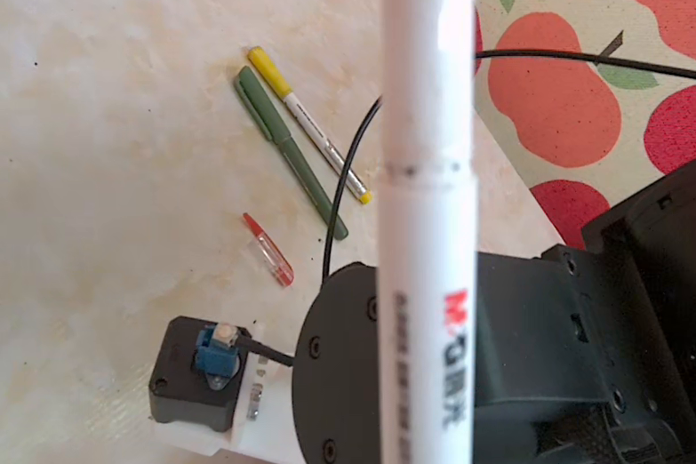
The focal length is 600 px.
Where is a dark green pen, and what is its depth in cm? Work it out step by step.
Pixel: (253, 94)
Opposite edges: (239, 71), (329, 213)
Span in the image = sqrt((329 - 239)^2 + (213 - 71)^2) = 168 px
True span ≈ 11.7 cm
Distance = focal length * true span / span in the image = 600 * 11.7 / 168 = 41.8 cm
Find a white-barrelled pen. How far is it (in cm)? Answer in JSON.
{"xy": [426, 279], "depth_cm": 5.8}
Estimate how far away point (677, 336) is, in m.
0.176
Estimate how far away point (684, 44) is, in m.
0.652
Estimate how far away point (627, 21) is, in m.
0.670
